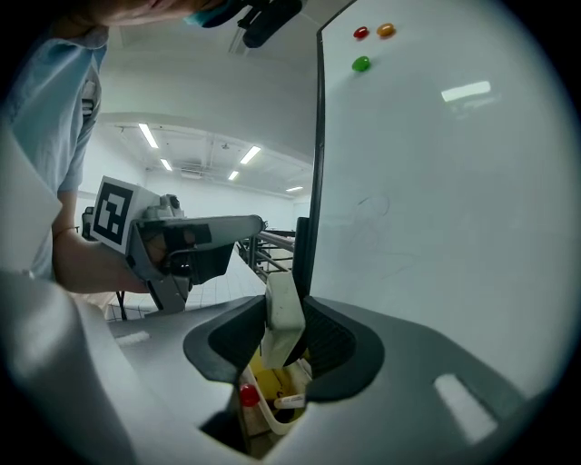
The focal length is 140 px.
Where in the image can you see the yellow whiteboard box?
[264,377]

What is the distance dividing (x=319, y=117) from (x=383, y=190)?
176 millimetres

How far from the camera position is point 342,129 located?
15.4cm

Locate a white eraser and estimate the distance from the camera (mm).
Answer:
(283, 328), 82 mm

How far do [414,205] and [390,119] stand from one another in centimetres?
9.3

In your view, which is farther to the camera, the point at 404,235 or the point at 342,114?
the point at 342,114

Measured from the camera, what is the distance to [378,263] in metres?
0.118

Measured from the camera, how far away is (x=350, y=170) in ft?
0.484

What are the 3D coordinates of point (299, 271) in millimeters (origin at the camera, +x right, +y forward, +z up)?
(15, 216, -66)

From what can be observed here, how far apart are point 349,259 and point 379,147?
0.126 meters

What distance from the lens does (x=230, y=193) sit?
5138 mm

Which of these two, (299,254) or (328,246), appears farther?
(299,254)

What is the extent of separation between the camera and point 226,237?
0.441 ft

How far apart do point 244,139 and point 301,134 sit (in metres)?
0.836

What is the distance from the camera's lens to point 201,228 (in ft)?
0.396

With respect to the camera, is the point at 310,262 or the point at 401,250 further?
the point at 310,262

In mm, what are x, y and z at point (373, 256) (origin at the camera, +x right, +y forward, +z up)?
(83, 123, -26)

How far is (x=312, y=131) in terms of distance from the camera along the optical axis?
6.032ft

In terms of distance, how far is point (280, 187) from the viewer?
583.2 cm
